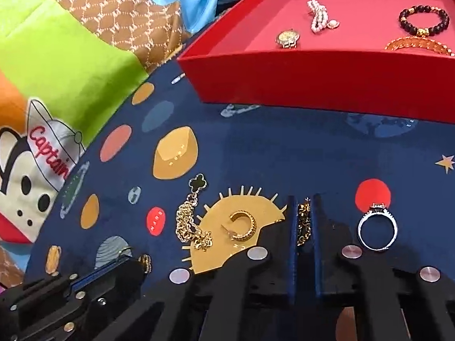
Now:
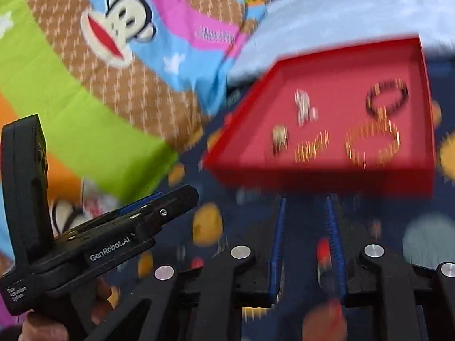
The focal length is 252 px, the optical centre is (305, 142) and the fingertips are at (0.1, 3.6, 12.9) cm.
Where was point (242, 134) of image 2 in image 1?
[237, 36]
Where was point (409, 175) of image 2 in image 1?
out of view
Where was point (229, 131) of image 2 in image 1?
[223, 27]
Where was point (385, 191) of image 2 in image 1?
[442, 110]
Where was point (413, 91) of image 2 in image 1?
[454, 19]
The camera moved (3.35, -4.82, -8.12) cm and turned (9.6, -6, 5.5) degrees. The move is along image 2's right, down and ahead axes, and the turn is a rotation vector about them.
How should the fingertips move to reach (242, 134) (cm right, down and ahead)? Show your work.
Match in image 1: (237, 36)
Lens distortion: too large to triangulate
Estimated depth ≈ 33.5 cm
Right of the camera = (x - centre x) × depth / focal length = (242 - 305) × 33.5 / 252 = -8.4 cm
Down from the camera = (y - centre y) × depth / focal length = (134 - 142) × 33.5 / 252 = -1.1 cm
Offset = (right, down, depth) - fingertips = (-8.4, -1.1, 33.5) - (0.1, 3.6, 12.9) = (-8.5, -4.7, 20.6) cm
Between the fingers? no
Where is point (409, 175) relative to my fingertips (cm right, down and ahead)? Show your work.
Match in image 1: out of view, so can't triangulate
Estimated depth ≈ 17.8 cm
Right of the camera ≈ 7.9 cm
Down from the camera ≈ 2.5 cm
Offset = (right, down, depth) - fingertips = (7.9, 2.5, 17.8) - (0.1, 3.6, 12.9) = (7.8, -1.1, 4.9) cm
Between the fingers? no
